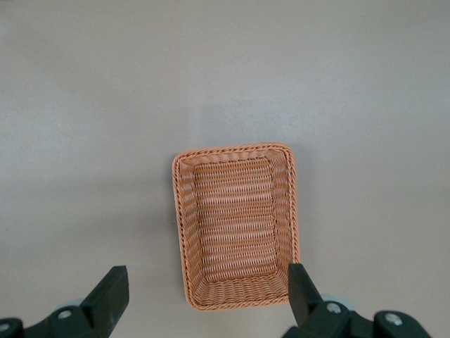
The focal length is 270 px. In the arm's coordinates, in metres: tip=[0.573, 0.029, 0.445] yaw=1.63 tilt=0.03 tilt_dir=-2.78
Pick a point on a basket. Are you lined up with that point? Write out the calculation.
Basket: at (235, 191)
Going straight down, the gripper lands at: (221, 179)
Error right in the picture ≈ 0.029 m
Error up in the picture ≈ -0.027 m
Picture right, in the arm's axes = (cos(yaw), sin(yaw)) = (cos(1.63), sin(1.63)) = (-0.059, 0.998)
Picture up, in the arm's axes = (-sin(yaw), cos(yaw)) = (-0.998, -0.059)
Move = error right × picture right + error up × picture up = 0.029 × (-0.059, 0.998) + (-0.027) × (-0.998, -0.059) = (0.025, 0.031) m
Target = tip + move = (0.573, 0.029) + (0.025, 0.031) = (0.598, 0.060) m
Distance to move = √(0.025² + 0.031²) = 0.040 m
Lined up (within 0.02 m)? 0.040 ≥ 0.02, so no
